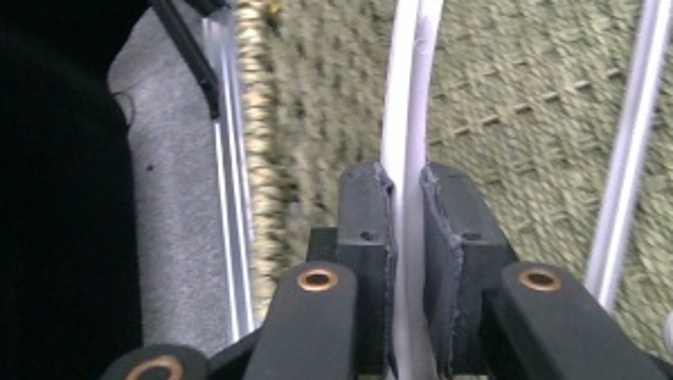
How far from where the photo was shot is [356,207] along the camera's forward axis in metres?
0.09

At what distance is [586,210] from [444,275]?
0.12 m

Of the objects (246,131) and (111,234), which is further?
(111,234)

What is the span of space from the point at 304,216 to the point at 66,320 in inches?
39.64

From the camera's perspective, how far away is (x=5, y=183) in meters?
0.92

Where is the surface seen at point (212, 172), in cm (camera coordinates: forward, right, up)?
(116.1, -29.1, 4.3)

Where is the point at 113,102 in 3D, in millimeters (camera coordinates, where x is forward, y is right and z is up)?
(1287, -582, 231)

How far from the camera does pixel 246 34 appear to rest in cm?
12.3

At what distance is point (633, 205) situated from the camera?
0.559 ft

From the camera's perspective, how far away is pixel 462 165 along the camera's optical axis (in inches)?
8.18

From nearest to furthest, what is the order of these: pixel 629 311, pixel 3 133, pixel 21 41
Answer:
pixel 629 311 → pixel 3 133 → pixel 21 41

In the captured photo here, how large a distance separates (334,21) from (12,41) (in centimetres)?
111.8

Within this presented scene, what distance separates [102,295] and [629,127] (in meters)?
1.08

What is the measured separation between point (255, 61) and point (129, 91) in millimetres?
1430

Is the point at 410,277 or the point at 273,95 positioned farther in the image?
the point at 273,95

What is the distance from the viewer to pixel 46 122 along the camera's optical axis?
3.446 feet

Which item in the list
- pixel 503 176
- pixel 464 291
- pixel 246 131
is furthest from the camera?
pixel 503 176

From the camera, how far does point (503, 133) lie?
203 millimetres

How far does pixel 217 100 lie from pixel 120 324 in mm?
560

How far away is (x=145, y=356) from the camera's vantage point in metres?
0.06

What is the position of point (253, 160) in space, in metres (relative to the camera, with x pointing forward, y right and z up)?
(0.111, -0.019, 0.007)

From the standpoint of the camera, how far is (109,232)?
1.11 meters

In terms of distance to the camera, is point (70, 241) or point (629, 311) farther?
point (70, 241)
